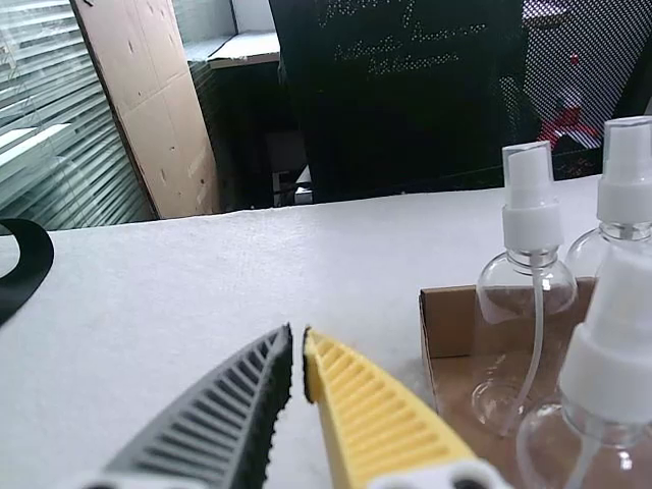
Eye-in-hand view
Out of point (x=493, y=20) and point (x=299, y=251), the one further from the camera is point (x=493, y=20).
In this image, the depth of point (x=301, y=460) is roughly 24.9 centimeters.
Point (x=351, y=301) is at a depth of 37.1 centimeters.
